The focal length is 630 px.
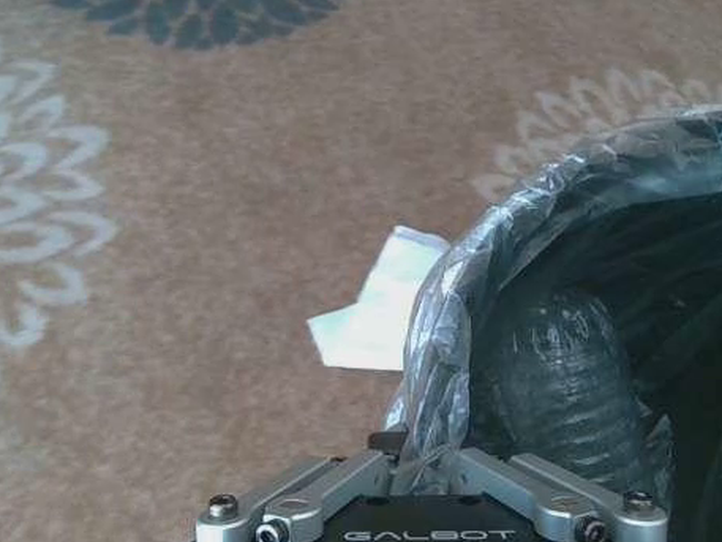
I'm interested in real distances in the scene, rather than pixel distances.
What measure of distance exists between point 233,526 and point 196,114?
50.9 centimetres

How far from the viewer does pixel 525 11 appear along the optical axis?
0.697 m

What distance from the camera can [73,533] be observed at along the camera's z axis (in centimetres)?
40.4

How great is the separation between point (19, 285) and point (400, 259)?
0.299m

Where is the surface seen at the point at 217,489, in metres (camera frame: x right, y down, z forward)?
(-0.099, 0.151, 0.426)

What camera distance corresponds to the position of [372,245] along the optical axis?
531 mm

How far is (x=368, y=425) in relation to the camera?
45.8cm

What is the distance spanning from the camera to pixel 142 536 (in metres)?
0.407

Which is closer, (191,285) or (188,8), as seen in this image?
(191,285)

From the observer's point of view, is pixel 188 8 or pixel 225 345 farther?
pixel 188 8

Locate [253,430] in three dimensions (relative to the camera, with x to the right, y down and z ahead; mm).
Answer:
(-77, 116, 448)

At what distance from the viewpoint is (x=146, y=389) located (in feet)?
1.491

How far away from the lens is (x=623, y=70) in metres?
0.669

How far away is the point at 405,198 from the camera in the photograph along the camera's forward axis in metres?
0.559

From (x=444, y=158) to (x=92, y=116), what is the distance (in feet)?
1.055

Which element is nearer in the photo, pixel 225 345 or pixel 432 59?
pixel 225 345

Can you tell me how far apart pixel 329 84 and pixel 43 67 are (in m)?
0.265
